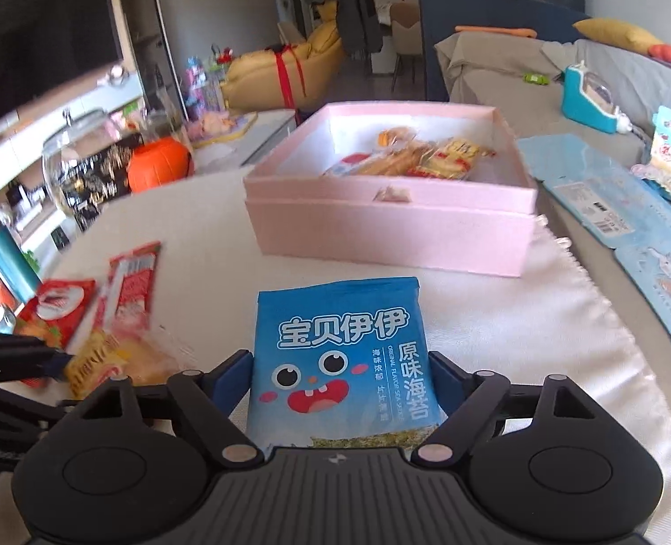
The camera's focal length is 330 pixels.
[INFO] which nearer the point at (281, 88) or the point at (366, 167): the point at (366, 167)
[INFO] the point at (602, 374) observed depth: 137 millimeters
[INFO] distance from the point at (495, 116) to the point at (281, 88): 1604 millimeters
